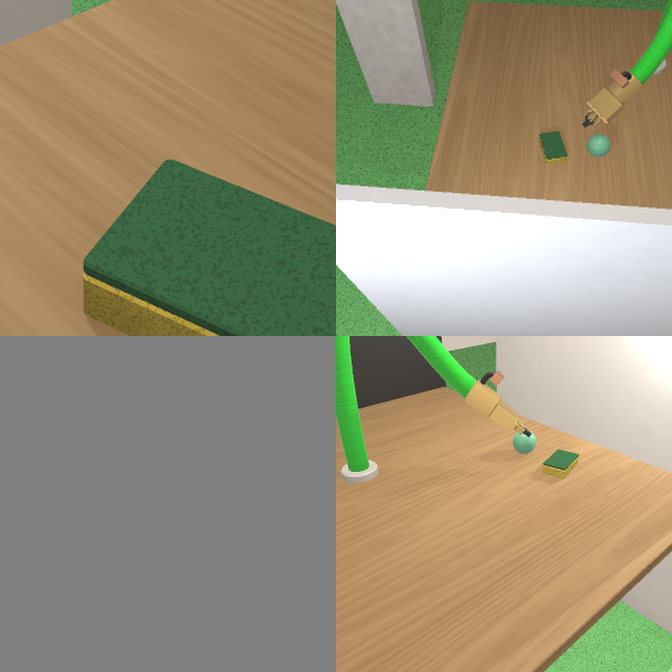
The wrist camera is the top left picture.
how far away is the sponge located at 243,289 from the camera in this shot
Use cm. Roughly 23.0 centimetres from the viewpoint.
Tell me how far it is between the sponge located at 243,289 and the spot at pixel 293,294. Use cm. 1.6 centimetres or so.
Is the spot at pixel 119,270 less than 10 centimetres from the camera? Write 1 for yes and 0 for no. 0
